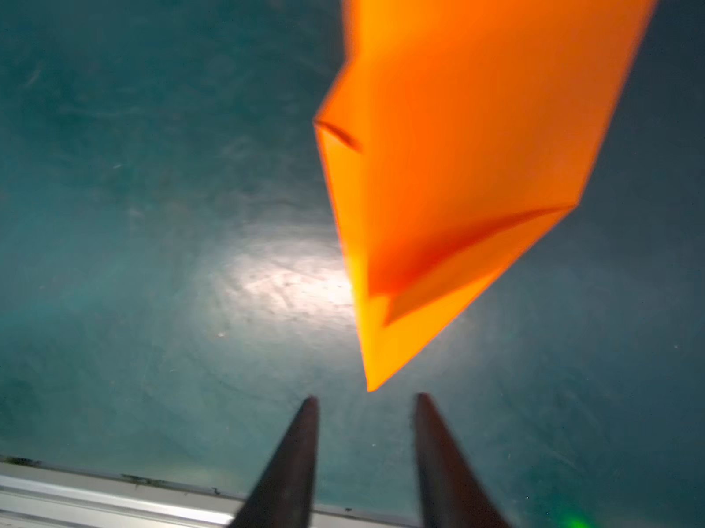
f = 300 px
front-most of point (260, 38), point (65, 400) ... point (260, 38)
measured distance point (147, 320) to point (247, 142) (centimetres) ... 12
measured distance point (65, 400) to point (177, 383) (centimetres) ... 10
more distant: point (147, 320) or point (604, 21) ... point (147, 320)
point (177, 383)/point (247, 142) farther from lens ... point (177, 383)
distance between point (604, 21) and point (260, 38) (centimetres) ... 13
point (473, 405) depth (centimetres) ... 17
